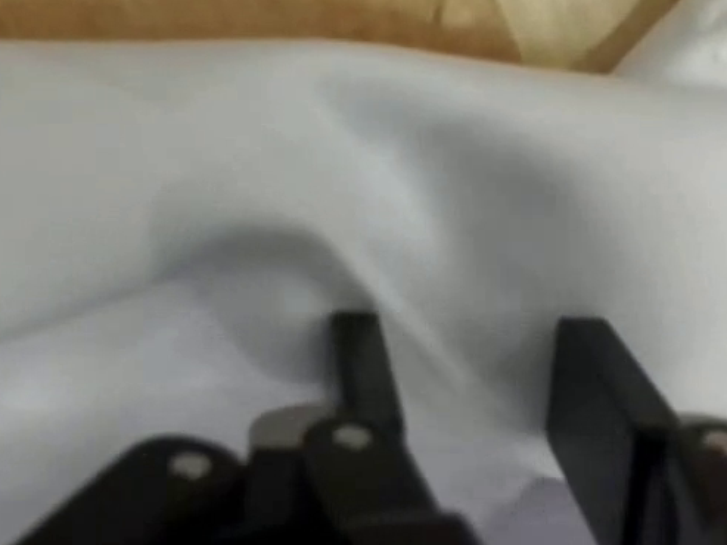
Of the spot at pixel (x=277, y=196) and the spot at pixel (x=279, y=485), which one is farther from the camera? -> the spot at pixel (x=277, y=196)
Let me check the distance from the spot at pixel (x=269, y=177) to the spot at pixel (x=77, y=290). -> 3.4 cm
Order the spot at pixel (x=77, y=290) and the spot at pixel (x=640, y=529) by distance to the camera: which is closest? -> the spot at pixel (x=640, y=529)
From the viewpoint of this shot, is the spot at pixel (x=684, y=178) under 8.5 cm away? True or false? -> false
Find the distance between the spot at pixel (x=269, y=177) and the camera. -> 16.0 cm
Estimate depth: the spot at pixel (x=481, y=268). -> 16.9 cm
